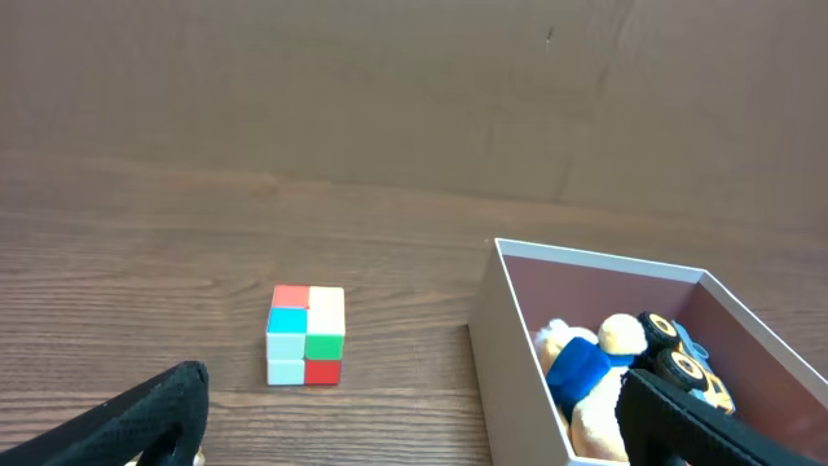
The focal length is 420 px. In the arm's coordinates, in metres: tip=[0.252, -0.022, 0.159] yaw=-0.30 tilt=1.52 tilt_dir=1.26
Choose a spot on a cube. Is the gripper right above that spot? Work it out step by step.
Cube: pixel (305, 319)
Where the gripper would land: below the picture
Offset right in the picture ~ -0.051 m
Offset up in the picture ~ 0.151 m
Picture right, in the arm's axes = (cos(yaw), sin(yaw)) = (cos(-0.30), sin(-0.30)) = (0.955, -0.296)
Picture up, in the arm's axes = (-sin(yaw), cos(yaw)) = (0.296, 0.955)
Move = offset right * picture right + offset up * picture up = -0.051 * (0.955, -0.296) + 0.151 * (0.296, 0.955) = (-0.004, 0.159) m
Target = tip + move = (0.252, -0.022) + (-0.004, 0.159) = (0.248, 0.137) m
Length of the move = sqrt((-0.004)**2 + 0.159**2) = 0.159 m
Lined up (within 0.02 m)? 0.159 >= 0.02, so no
